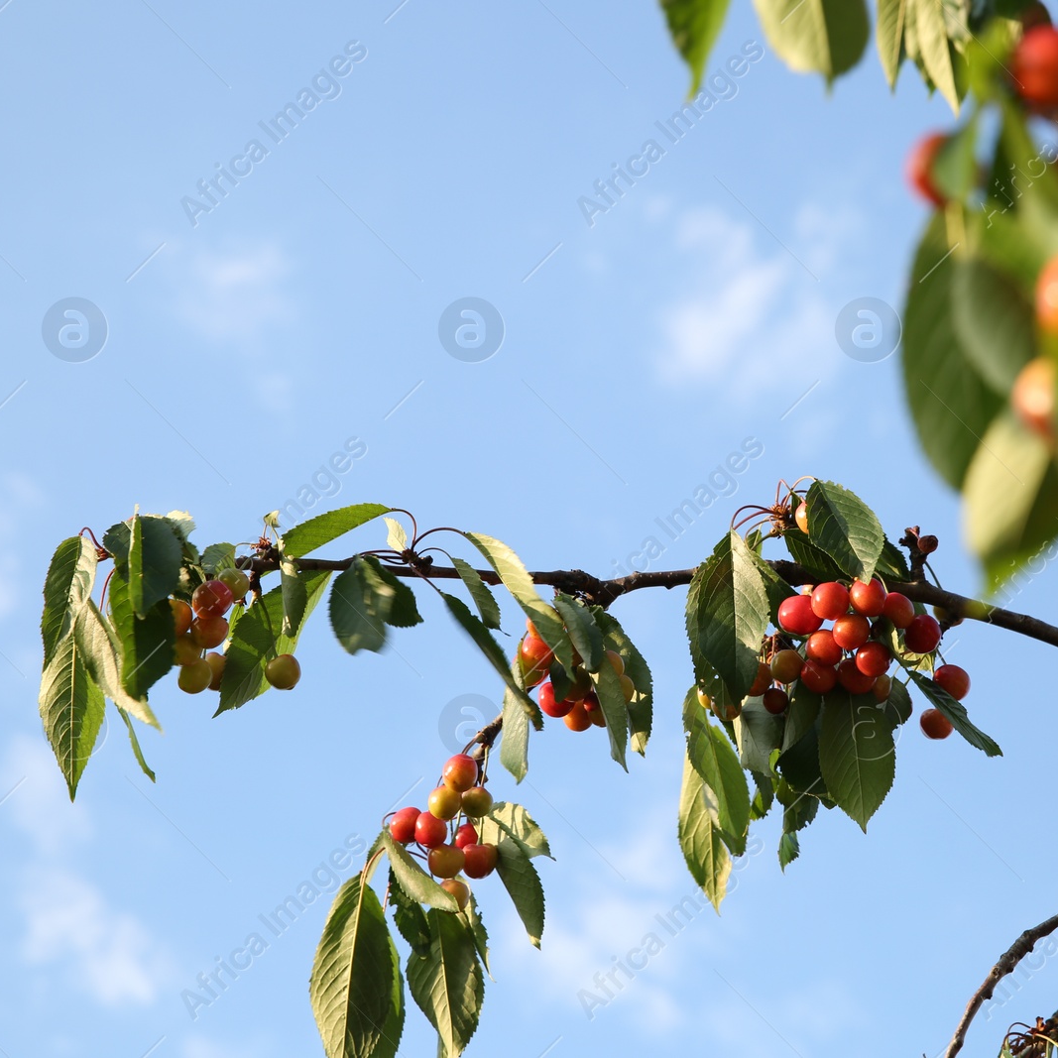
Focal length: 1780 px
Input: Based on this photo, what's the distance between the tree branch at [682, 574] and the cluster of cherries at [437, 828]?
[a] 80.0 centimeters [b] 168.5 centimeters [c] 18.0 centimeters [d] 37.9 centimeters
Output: [c] 18.0 centimeters
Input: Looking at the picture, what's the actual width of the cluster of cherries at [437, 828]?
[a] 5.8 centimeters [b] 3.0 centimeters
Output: [a] 5.8 centimeters
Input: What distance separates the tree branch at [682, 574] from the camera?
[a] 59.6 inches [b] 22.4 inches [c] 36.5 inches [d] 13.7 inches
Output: [c] 36.5 inches
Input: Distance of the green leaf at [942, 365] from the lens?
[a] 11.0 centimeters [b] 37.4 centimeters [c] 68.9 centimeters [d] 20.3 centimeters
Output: [b] 37.4 centimeters
